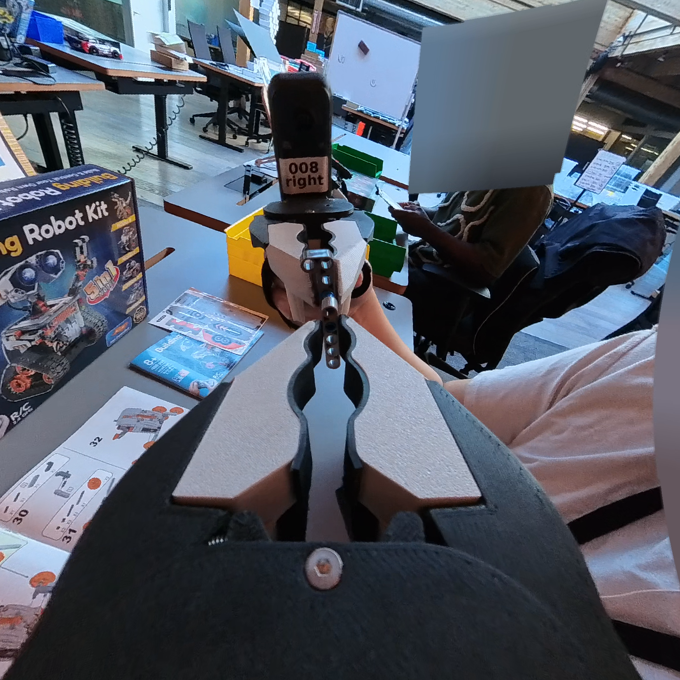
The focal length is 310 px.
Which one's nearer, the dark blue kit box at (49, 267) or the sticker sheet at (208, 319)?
The closer one is the dark blue kit box.
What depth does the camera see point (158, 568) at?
Looks like 4.9 centimetres.
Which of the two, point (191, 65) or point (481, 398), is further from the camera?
Point (191, 65) is further away.
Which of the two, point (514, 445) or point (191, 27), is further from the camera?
My answer is point (191, 27).
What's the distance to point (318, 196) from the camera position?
About 27.7 centimetres from the camera.
